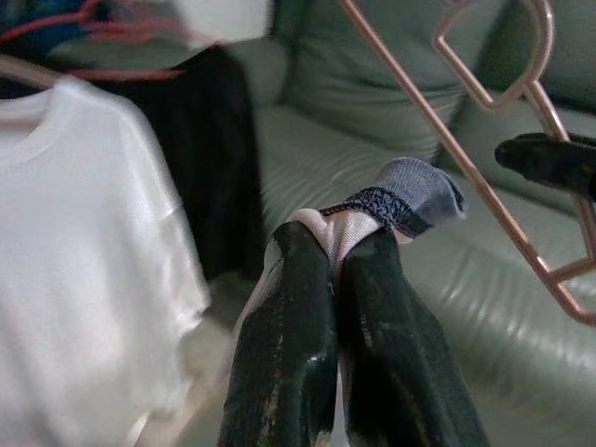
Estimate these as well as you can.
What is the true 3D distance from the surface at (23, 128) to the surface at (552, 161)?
Around 51.3 centimeters
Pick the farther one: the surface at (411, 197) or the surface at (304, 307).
The surface at (411, 197)
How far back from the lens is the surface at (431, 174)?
Around 9.7 centimeters
